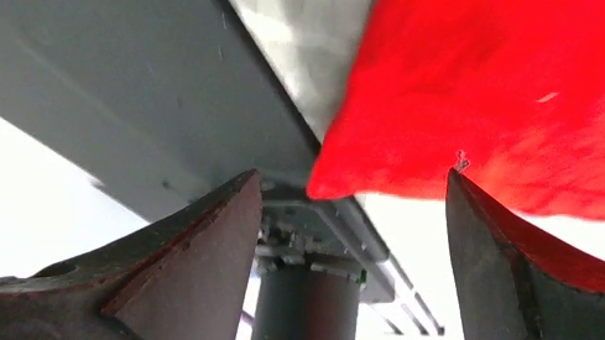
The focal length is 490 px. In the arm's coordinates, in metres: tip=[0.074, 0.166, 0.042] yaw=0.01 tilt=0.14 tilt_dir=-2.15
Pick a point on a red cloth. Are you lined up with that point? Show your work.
Red cloth: pixel (561, 35)
Going straight down, the gripper lands at: (360, 99)
Offset right in the image ≈ 0.056 m
Offset up in the image ≈ 0.034 m
Image right, in the arm's axes = (cos(yaw), sin(yaw)) = (cos(0.01), sin(0.01)) = (1.000, 0.010)
Image up, in the arm's axes = (-sin(yaw), cos(yaw)) = (-0.010, 1.000)
Move = offset right × image right + offset up × image up = 0.056 × (1.000, 0.010) + 0.034 × (-0.010, 1.000) = (0.056, 0.035) m
Target = tip + move = (0.074, 0.166) + (0.056, 0.035) = (0.130, 0.201) m
Distance to move = √(0.056² + 0.035²) = 0.066 m
Lined up (within 0.02 m)? 0.066 ≥ 0.02, so no
